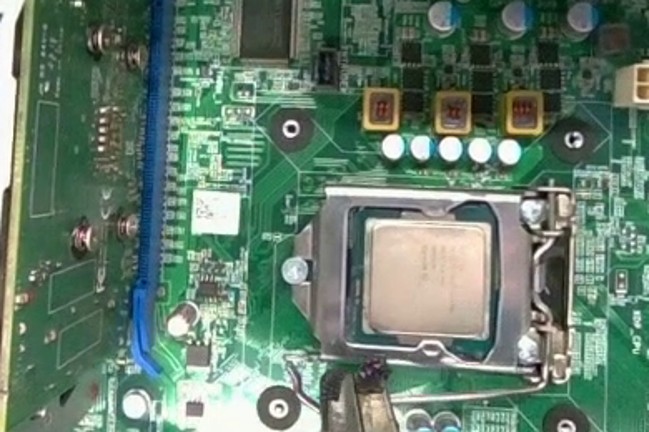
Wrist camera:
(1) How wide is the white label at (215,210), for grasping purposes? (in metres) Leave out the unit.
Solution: 0.013
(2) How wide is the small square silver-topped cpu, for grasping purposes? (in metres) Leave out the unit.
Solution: 0.032
